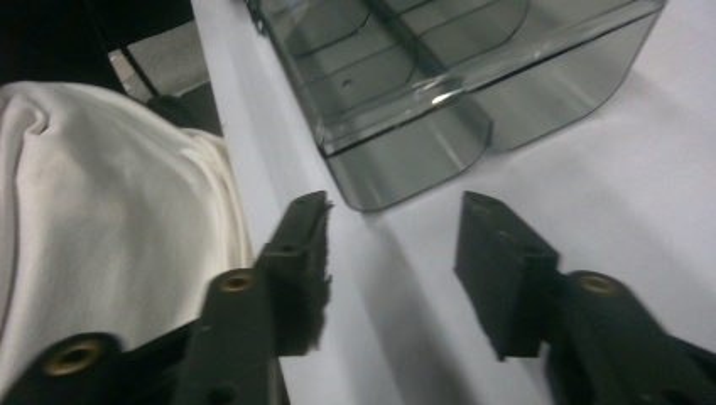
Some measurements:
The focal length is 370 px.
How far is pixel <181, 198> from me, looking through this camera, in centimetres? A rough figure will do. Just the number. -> 23
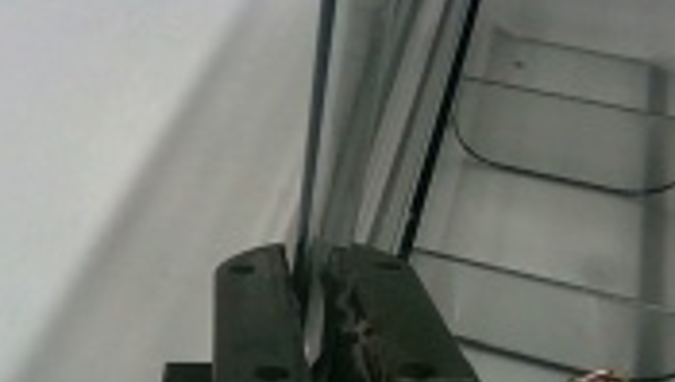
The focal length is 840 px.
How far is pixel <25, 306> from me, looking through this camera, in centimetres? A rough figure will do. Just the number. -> 18
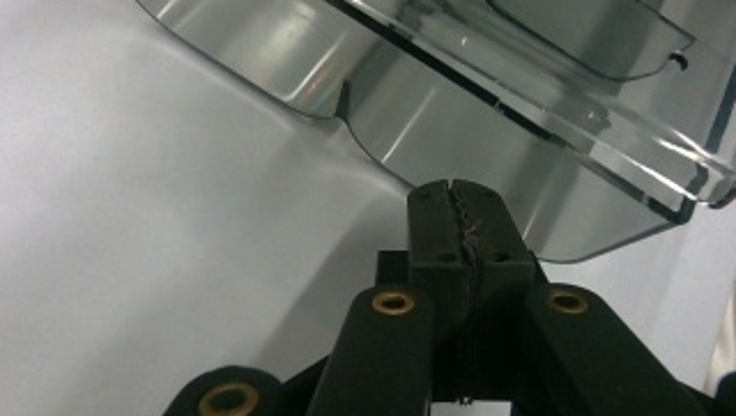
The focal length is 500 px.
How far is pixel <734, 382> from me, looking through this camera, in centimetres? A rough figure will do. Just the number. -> 6
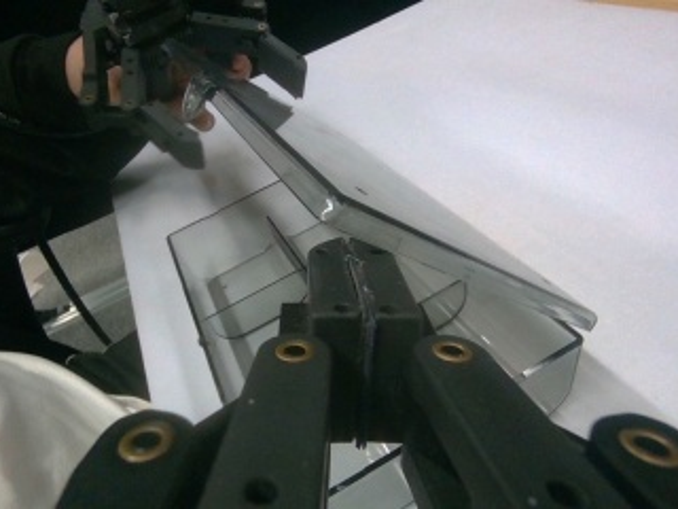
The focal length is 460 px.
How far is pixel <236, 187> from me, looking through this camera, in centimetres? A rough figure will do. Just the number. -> 38
